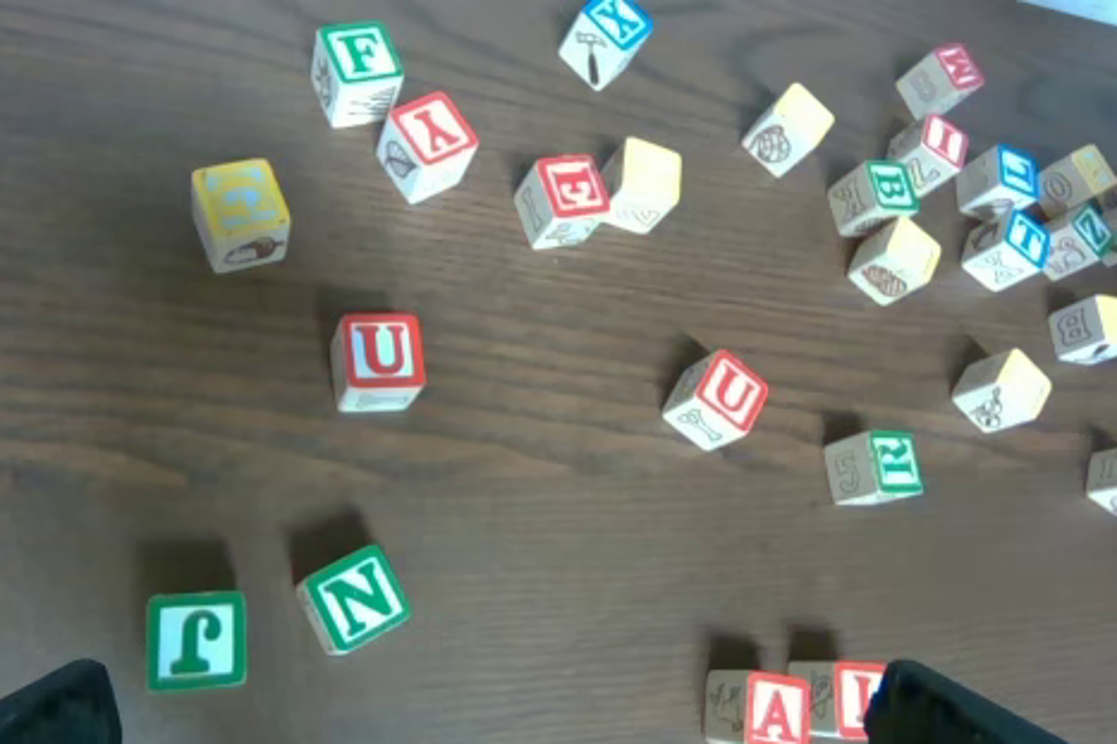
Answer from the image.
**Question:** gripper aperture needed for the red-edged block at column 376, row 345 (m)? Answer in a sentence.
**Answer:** Width-wise, the red-edged block at column 376, row 345 comes in at 0.035 m.

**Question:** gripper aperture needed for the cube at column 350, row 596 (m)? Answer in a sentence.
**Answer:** Width-wise, the cube at column 350, row 596 comes in at 0.033 m.

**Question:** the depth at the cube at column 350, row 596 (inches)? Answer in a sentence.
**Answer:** The cube at column 350, row 596 sits 10.6 in from the camera.

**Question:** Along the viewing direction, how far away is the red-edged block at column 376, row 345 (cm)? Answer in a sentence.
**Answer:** From the lens, the red-edged block at column 376, row 345 is about 29.9 cm away.

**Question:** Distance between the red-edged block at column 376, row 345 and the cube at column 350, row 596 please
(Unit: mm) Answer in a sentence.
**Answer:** The red-edged block at column 376, row 345 and the cube at column 350, row 596 are 95 mm apart.

